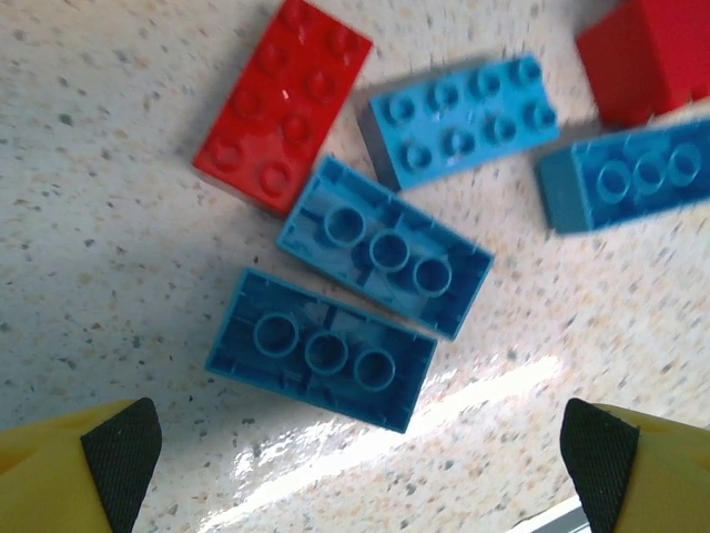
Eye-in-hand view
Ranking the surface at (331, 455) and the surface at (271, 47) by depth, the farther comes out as the surface at (331, 455).
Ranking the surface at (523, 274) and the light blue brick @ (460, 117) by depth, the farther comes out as the surface at (523, 274).
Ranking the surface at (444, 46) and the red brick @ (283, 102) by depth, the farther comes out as the surface at (444, 46).
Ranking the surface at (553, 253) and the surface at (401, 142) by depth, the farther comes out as the surface at (553, 253).
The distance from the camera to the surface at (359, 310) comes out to 131 mm.
